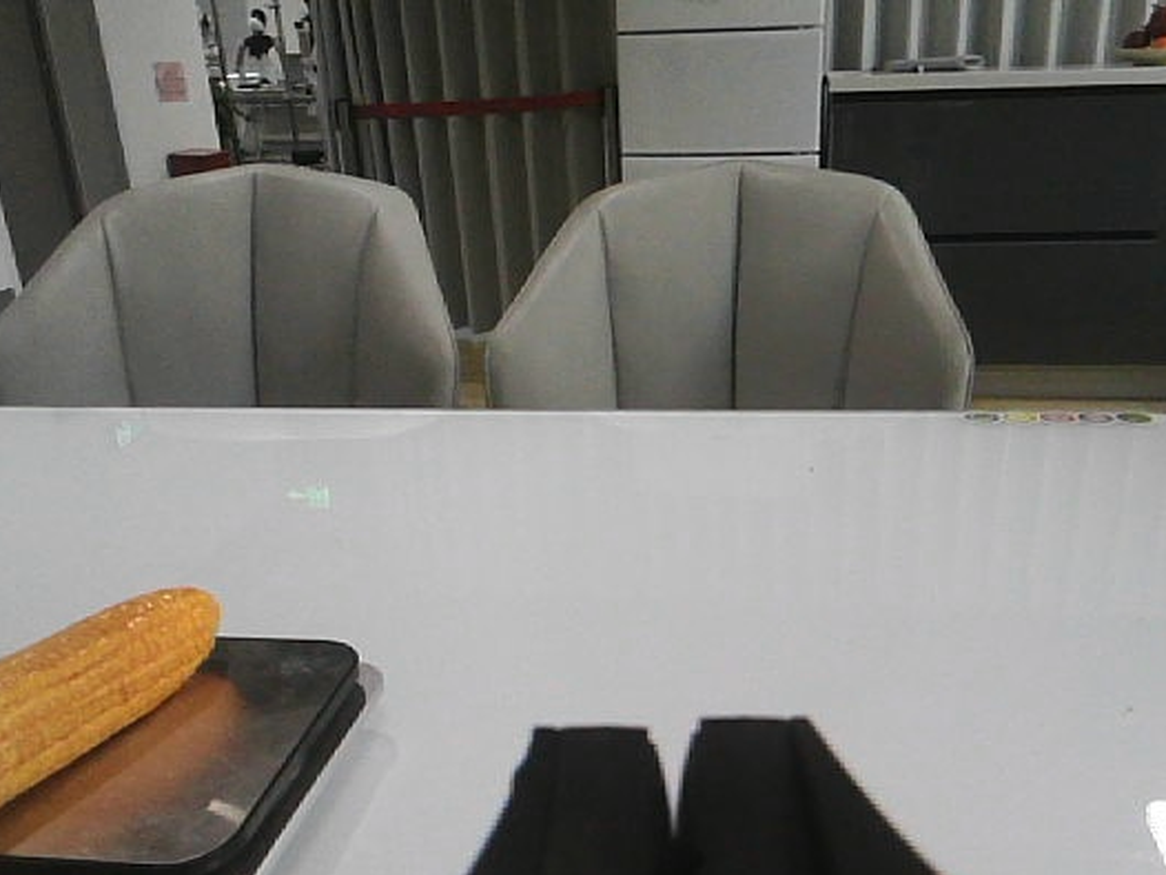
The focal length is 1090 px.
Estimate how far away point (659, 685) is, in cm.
50.0
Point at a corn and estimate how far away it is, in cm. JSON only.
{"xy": [25, 714], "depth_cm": 36.7}
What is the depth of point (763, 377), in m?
1.139
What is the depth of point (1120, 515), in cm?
66.1
